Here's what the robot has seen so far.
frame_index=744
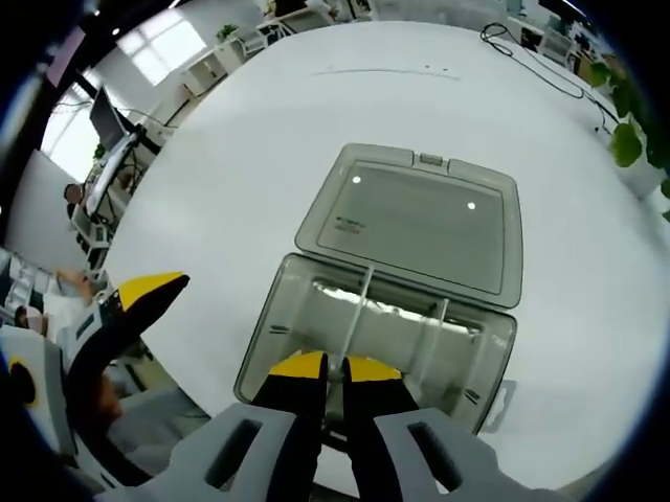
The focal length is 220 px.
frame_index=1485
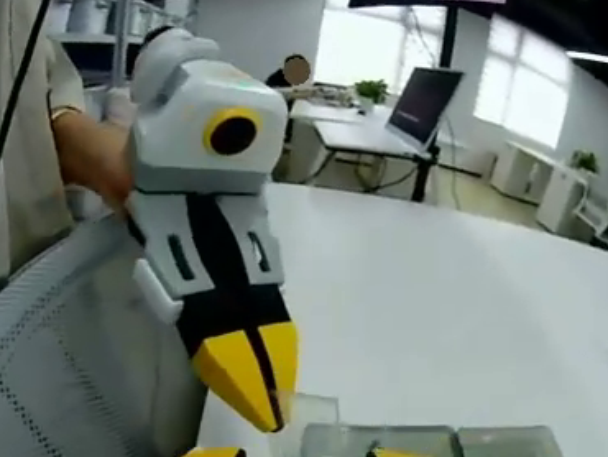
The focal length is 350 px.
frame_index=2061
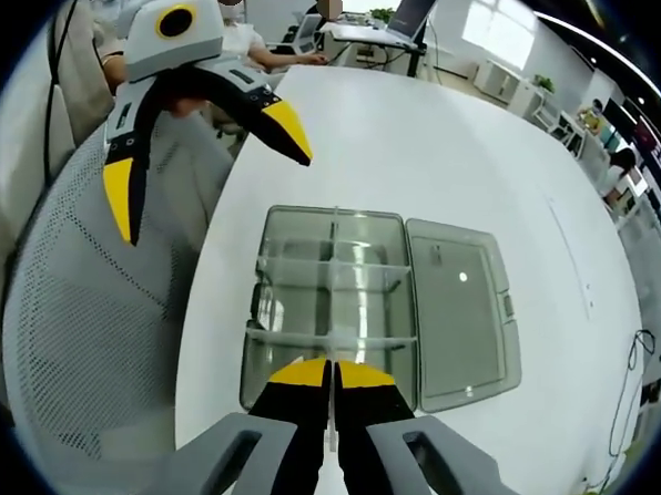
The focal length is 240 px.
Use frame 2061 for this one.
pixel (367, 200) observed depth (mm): 265
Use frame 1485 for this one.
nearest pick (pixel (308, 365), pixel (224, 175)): pixel (224, 175)
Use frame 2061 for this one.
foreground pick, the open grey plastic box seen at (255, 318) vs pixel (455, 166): open grey plastic box seen at (255, 318)
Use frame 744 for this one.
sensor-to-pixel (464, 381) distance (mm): 127
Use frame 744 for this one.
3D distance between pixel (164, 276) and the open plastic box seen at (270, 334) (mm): 84
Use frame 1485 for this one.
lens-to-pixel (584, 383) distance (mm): 312
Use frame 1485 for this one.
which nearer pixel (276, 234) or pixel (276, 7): pixel (276, 234)
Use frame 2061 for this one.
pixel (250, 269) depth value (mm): 215
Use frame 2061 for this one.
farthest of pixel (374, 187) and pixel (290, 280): pixel (374, 187)
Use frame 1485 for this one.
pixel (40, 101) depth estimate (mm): 180
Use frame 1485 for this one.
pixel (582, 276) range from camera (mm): 611
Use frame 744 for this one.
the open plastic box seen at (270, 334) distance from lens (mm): 149
